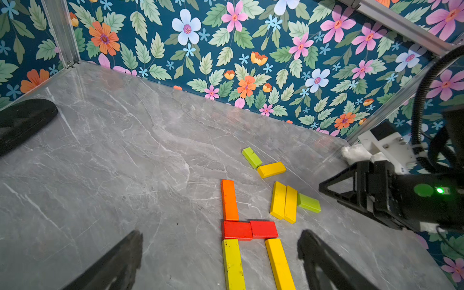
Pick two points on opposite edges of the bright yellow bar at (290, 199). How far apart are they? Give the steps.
Real size ≈ 8.7 cm
Edges: (289, 222), (291, 187)
Size in pixels = √((291 − 289)² + (222 − 187)²) = 35 px
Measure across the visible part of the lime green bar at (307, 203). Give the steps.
Real size ≈ 6.9 cm
Edges: (297, 199), (320, 208)
Size in pixels = √((320 − 297)² + (208 − 199)²) = 25 px
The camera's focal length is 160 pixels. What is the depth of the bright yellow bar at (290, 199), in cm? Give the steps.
Distance = focal length × real size / size in pixels = 160 × 8.7 / 35 = 39.8 cm
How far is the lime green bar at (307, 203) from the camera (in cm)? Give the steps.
Distance = focal length × real size / size in pixels = 160 × 6.9 / 25 = 44.2 cm
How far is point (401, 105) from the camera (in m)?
0.658
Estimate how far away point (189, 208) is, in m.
0.331
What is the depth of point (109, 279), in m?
0.066
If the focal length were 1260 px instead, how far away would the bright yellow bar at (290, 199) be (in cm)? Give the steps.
Distance = focal length × real size / size in pixels = 1260 × 8.7 / 35 = 313.2 cm
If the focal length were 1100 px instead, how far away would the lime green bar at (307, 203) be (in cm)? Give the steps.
Distance = focal length × real size / size in pixels = 1100 × 6.9 / 25 = 303.6 cm
